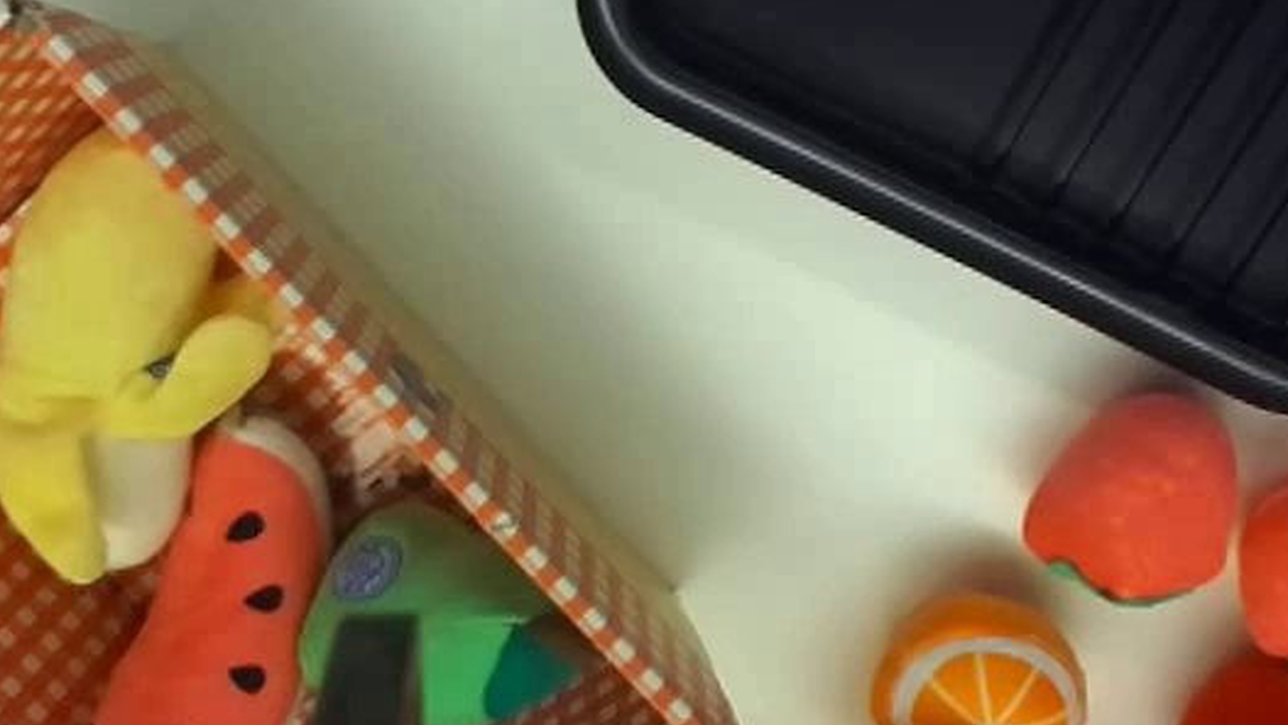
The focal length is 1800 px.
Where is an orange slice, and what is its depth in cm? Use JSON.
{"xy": [983, 679], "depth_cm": 49.6}
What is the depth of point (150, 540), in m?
0.505
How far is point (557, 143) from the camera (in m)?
0.497
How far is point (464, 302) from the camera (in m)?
0.519
